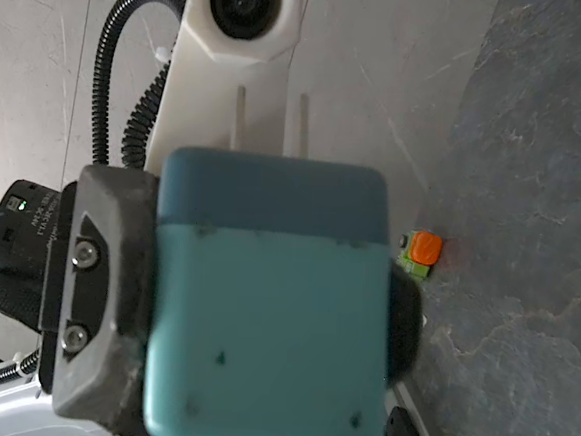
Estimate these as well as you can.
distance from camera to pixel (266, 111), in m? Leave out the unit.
0.167
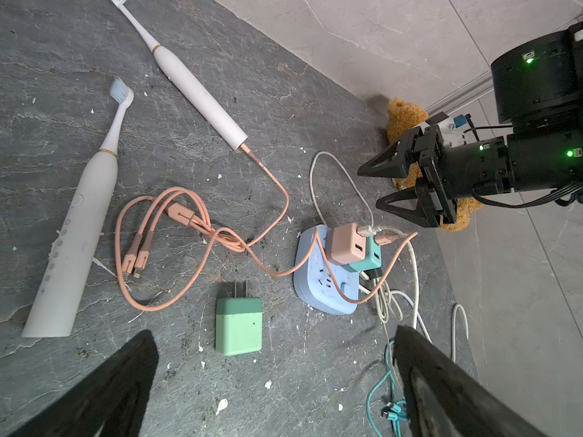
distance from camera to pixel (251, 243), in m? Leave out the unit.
0.288
